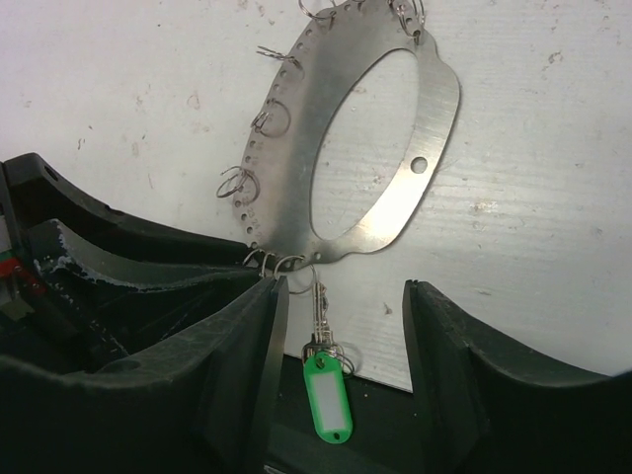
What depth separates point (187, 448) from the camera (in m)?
0.063

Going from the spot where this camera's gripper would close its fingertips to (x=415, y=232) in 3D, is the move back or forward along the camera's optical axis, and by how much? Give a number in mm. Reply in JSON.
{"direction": "forward", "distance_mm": 71}

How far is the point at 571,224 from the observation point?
187 millimetres

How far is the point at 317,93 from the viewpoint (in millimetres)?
256

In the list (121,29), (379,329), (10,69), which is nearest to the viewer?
(379,329)

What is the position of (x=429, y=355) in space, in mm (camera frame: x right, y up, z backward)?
(28, -29, -104)

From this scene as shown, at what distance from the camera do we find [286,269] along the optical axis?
0.252 meters

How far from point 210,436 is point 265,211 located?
198 millimetres

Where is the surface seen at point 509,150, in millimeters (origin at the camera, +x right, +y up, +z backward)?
(95, 42, -203)

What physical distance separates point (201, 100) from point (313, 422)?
0.218 m

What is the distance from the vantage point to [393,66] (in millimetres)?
236

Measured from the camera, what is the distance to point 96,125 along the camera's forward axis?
0.343 m

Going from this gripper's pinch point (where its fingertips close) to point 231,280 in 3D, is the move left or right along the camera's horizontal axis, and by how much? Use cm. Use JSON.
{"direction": "left", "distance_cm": 5.5}

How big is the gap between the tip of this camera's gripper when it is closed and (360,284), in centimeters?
8.4

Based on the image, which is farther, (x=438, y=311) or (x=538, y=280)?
(x=538, y=280)

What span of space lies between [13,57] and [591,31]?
0.458 m

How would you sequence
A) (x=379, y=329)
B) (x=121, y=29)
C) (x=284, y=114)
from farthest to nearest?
(x=121, y=29) > (x=284, y=114) > (x=379, y=329)

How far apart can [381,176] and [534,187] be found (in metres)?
0.078

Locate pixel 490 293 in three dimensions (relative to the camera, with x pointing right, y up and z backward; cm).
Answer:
(8.4, -2.7, -20.0)

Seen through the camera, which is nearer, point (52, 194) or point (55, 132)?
point (52, 194)

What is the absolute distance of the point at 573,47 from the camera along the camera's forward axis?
0.194 m

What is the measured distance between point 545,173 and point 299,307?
147mm

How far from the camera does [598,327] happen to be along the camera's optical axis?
7.00 inches

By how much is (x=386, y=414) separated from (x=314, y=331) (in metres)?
0.058

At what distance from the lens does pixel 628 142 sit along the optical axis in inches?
7.08

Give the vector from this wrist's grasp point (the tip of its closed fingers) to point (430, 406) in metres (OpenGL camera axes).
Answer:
(0.018, -0.023, 0.047)

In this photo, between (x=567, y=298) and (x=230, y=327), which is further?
(x=567, y=298)
